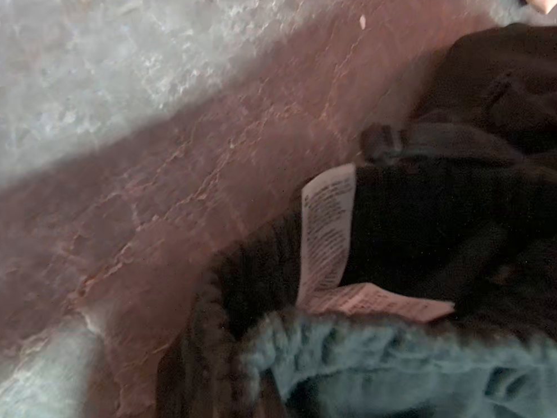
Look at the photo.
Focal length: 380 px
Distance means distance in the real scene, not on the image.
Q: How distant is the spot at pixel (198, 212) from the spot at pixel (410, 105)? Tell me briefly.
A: About 16.8 cm.
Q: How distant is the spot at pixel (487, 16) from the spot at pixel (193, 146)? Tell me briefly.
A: About 30.2 cm.
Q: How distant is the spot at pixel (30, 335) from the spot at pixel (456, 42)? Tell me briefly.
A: About 29.6 cm.
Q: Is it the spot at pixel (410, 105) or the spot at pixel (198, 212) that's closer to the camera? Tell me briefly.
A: The spot at pixel (198, 212), I think.
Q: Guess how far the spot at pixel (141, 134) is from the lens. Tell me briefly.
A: It's roughly 14.3 cm from the lens.
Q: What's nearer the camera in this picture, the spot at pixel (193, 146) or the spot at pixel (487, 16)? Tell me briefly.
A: The spot at pixel (193, 146) is nearer.
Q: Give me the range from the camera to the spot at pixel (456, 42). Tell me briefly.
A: Looks like 27.3 cm.
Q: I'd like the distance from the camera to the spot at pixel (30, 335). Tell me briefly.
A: Close to 11.9 cm.
